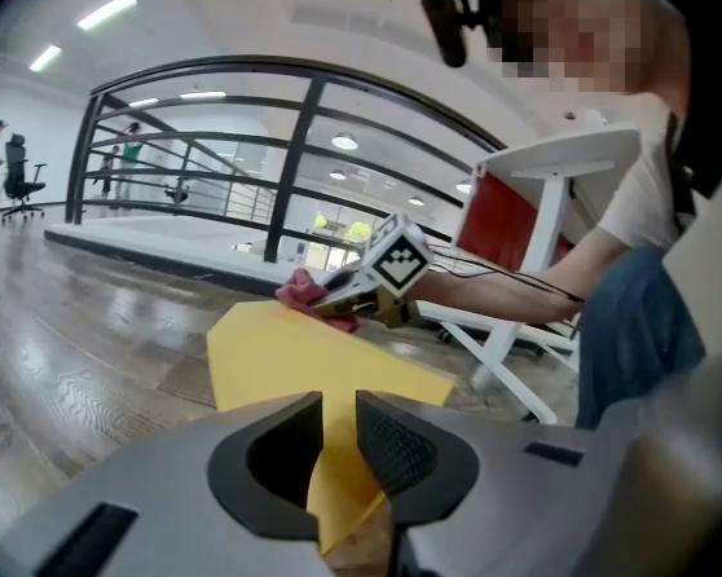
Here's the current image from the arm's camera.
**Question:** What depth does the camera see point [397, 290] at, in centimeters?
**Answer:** 24.2

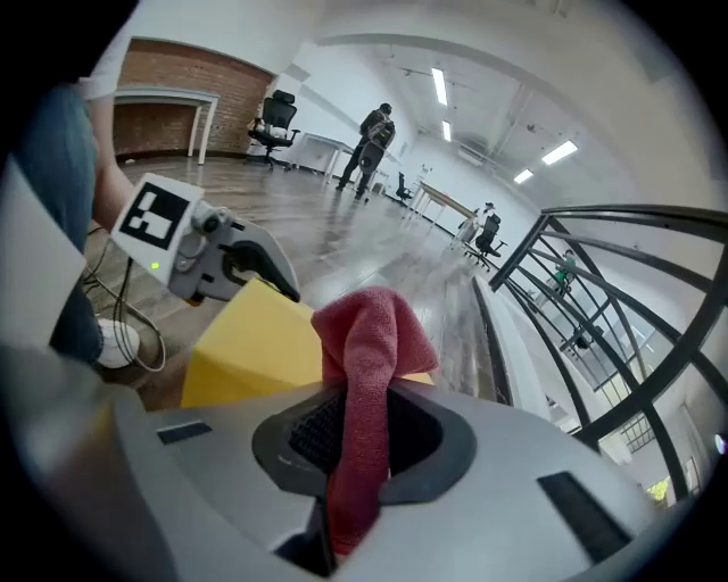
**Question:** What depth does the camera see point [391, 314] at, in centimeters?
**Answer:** 9.8

